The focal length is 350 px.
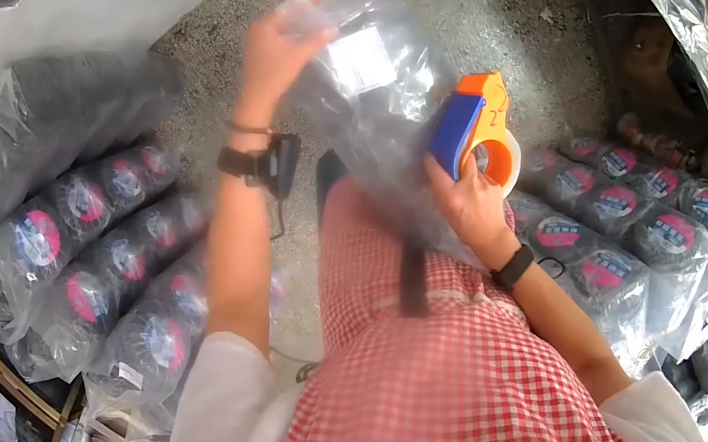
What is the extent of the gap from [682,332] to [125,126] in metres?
1.749

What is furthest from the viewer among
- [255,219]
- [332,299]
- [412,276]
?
[332,299]

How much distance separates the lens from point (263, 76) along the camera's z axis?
29.9cm

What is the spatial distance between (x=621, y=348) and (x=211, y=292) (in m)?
0.902

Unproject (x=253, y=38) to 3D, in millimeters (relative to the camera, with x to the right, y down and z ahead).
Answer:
(-98, -171, 285)

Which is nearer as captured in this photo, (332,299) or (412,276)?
(412,276)

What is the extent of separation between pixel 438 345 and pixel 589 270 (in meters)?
0.699

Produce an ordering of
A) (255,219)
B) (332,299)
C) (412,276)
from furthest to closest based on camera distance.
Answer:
(332,299) > (412,276) > (255,219)

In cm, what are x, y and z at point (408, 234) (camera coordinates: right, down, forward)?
(7.6, 1.9, 48.0)

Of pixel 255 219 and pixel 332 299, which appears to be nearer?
pixel 255 219

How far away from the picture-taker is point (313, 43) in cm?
30.5

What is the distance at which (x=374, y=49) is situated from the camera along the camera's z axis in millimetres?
357

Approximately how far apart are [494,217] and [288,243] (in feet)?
3.578

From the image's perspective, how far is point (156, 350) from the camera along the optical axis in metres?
0.662

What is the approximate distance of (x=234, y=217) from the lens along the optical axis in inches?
12.46

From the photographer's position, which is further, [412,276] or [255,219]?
[412,276]

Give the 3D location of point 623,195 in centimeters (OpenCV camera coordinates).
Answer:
(76.3, -8.1, 76.8)

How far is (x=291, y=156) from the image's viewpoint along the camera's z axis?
0.374 metres

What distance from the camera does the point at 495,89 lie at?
361 mm

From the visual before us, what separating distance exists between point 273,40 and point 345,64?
9.7 cm

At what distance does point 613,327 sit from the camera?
62.9 cm

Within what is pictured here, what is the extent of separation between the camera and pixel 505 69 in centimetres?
105.6

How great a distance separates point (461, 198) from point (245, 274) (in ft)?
0.807
